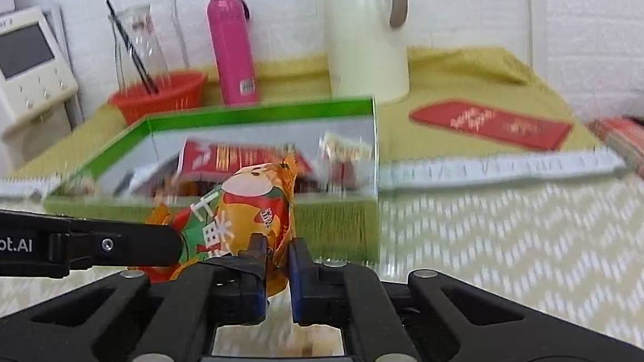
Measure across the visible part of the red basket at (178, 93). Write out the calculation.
True span ≈ 15.1 cm
Edge pixels: (117, 107), (203, 85)
Span in the image = √((203 − 117)² + (107 − 85)²) = 89 px
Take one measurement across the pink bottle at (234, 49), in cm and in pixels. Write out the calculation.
True span ≈ 6.2 cm
Edge pixels: (214, 53), (250, 47)
Span in the image = √((250 − 214)² + (53 − 47)²) = 36 px
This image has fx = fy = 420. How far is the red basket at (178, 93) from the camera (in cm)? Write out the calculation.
Distance from the camera = focal length × true span ÷ span in the image = 420 × 15.1 ÷ 89 = 71.3 cm
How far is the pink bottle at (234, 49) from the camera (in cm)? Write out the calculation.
Distance from the camera = focal length × true span ÷ span in the image = 420 × 6.2 ÷ 36 = 72.3 cm
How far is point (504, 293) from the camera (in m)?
0.234
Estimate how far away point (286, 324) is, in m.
0.234
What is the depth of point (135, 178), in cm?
35.6
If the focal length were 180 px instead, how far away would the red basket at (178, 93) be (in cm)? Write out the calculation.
Distance from the camera = focal length × true span ÷ span in the image = 180 × 15.1 ÷ 89 = 30.5 cm
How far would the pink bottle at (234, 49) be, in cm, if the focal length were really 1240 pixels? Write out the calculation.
Distance from the camera = focal length × true span ÷ span in the image = 1240 × 6.2 ÷ 36 = 213.6 cm
